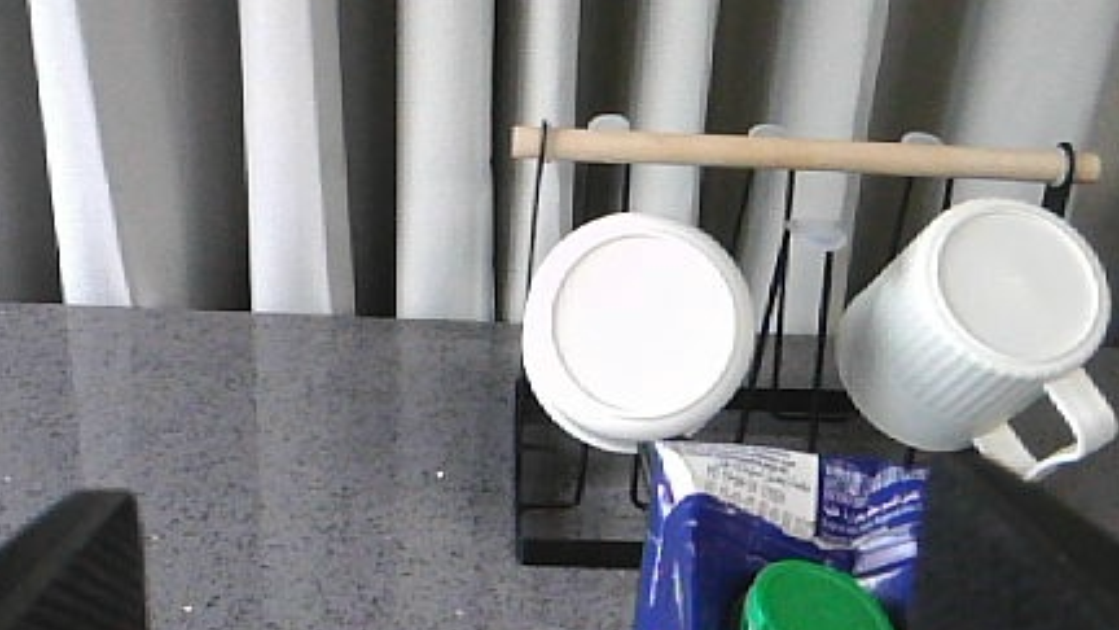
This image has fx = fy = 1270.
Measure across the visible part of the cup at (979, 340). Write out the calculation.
Real size ≈ 11.2 cm
Opposite edges: (836, 349), (1105, 333)
Apparent size = √((1105 − 836)² + (349 − 333)²) = 269 px
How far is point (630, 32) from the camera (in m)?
0.663
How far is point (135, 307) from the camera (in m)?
0.725
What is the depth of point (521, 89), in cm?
65.5
